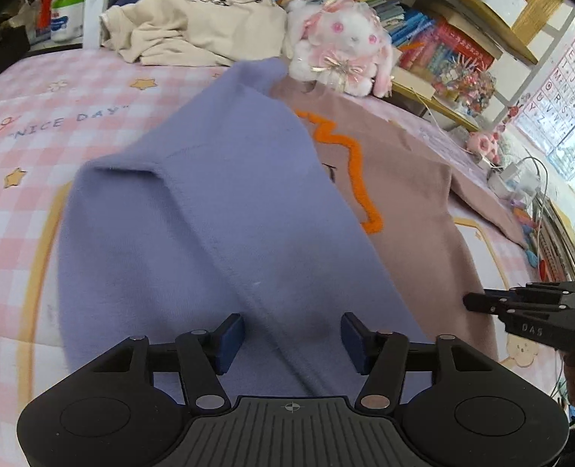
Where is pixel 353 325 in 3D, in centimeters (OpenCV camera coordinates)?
(2.9, 4.0, 11.6)

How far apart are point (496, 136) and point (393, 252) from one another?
579 mm

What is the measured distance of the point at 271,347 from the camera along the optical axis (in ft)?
0.485

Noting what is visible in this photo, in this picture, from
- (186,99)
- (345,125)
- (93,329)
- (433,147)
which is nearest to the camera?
(93,329)

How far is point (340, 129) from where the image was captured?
1.060ft

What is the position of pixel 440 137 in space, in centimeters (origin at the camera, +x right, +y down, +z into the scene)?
(33.1, -21.5, 52.5)

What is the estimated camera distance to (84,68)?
289 millimetres

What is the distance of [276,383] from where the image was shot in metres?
0.139

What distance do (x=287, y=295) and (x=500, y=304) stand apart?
0.196m

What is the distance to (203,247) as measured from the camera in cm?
16.5

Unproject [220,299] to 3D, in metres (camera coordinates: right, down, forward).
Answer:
(-0.038, 0.037, 0.155)

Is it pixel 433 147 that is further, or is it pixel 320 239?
pixel 433 147

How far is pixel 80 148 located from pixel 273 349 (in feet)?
0.812

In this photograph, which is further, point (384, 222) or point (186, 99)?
point (186, 99)

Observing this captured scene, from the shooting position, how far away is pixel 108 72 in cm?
29.4

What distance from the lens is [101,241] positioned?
0.493ft

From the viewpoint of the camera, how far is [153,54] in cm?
32.6

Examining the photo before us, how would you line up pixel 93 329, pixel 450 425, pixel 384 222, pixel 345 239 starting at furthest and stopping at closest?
pixel 384 222 → pixel 345 239 → pixel 93 329 → pixel 450 425

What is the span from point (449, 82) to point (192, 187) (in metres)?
0.666

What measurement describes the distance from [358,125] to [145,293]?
334 mm

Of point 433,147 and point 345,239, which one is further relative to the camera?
point 433,147

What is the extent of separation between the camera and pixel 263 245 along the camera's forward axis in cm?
17.9

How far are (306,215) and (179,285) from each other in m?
0.101
